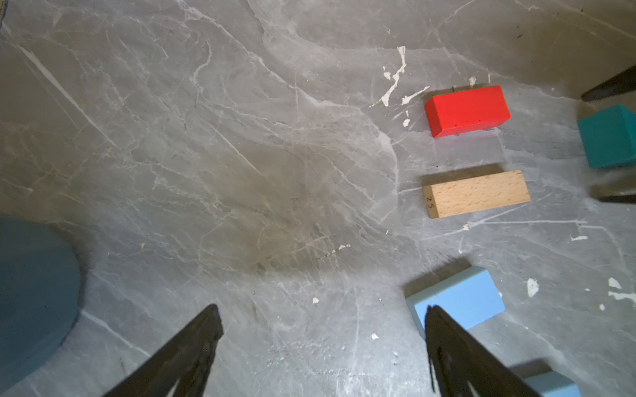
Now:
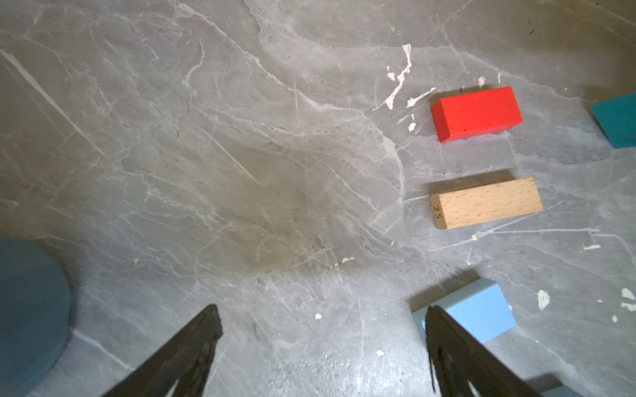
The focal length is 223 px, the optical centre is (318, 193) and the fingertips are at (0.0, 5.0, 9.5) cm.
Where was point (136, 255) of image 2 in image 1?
[143, 240]
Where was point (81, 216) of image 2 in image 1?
[92, 203]
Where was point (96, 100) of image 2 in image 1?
[109, 95]
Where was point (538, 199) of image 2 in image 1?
[525, 191]
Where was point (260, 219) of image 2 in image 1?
[261, 207]
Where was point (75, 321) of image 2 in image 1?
[83, 302]
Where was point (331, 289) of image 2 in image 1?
[328, 275]
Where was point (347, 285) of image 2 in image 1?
[343, 271]
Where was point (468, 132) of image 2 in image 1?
[459, 127]
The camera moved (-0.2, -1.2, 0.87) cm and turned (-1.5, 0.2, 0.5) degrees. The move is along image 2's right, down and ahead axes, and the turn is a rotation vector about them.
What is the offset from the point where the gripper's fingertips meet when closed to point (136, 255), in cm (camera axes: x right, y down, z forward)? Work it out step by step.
Match in image 1: (143, 240)
Lens distortion: small
With the camera's turn undone = (143, 240) rotated by (1.5, -0.2, -0.5) degrees = (143, 236)
Disparity in y = 236 - 255 = -19 px
Pixels from centre = 236 - 193 = 43 px
Depth = (focal length * move down - pixels from centre * move ahead) / disparity = (223 * (-1.2) - 43 * 0.87) / (-19) = (-267.6 - 37.41) / (-19) = -305.01 / (-19) = 16.1 cm
Right of the camera: about -13.2 cm
Down from the camera: about 4.2 cm
Offset = (right, down, depth) - fingertips = (-13.2, 4.2, 16.1) - (0.0, 5.0, 9.5) = (-13.2, -0.8, 6.6) cm
Would closing now pinch that exact spot? no
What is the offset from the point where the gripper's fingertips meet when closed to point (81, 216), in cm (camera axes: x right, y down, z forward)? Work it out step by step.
Match in image 1: (92, 203)
Lens distortion: small
With the camera's turn undone = (92, 203) rotated by (1.5, -0.2, -0.5) degrees = (91, 199)
Disparity in y = 199 - 216 = -17 px
Pixels from centre = 199 - 193 = 6 px
Depth = (focal length * move down - pixels from centre * move ahead) / disparity = (223 * (-1.2) - 6 * 0.87) / (-17) = (-267.6 - 5.22) / (-17) = -272.82 / (-17) = 16.0 cm
Right of the camera = (x - centre x) * depth / focal length = (81 - 318) * 16.0 / 223 = -17.0 cm
Down from the camera = (y - centre y) * depth / focal length = (216 - 193) * 16.0 / 223 = 1.7 cm
Offset = (right, down, depth) - fingertips = (-17.0, 1.7, 16.0) - (0.0, 5.0, 9.5) = (-17.0, -3.3, 6.5) cm
Would closing now pinch that exact spot? no
